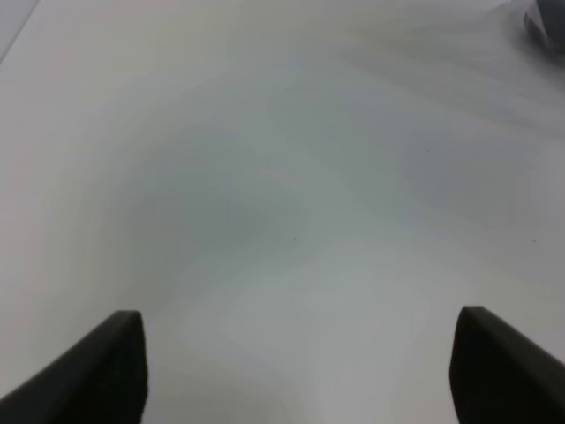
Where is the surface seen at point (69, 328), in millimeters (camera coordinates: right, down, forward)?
(-140, 72, 346)

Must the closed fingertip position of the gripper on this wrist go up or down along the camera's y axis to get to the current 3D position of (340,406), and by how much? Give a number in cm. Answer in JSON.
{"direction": "down", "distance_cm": 8.2}

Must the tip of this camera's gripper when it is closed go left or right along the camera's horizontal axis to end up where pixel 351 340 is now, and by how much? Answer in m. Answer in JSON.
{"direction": "right", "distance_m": 0.038}

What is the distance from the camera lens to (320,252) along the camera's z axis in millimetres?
381

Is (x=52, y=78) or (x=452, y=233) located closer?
(x=452, y=233)

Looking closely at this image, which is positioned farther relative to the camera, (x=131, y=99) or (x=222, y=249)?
(x=131, y=99)

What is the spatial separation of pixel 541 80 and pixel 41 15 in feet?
1.640

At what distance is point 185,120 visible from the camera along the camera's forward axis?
46.3cm

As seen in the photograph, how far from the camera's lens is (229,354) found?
33.5 cm

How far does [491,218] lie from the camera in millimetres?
400

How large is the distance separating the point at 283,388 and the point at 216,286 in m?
0.083

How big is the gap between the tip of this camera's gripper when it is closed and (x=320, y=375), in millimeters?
215

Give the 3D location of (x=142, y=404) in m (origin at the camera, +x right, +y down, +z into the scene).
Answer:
(-0.033, 0.043, 0.122)

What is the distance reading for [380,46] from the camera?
52.8 cm

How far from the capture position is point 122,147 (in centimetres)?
44.3

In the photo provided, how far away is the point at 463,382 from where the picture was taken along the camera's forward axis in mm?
118

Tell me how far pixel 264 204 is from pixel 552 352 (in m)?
0.217

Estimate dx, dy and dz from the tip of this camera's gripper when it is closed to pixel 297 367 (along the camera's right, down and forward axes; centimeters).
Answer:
(0.3, 6.4, 20.6)

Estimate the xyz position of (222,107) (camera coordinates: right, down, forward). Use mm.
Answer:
(-58, -95, 473)

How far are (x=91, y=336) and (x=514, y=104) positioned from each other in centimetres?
45.7

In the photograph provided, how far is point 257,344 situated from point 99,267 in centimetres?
12.5

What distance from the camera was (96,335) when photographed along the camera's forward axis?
106 mm

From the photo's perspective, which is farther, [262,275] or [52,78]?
[52,78]

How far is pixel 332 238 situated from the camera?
0.388 m

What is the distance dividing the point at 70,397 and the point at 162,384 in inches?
9.91
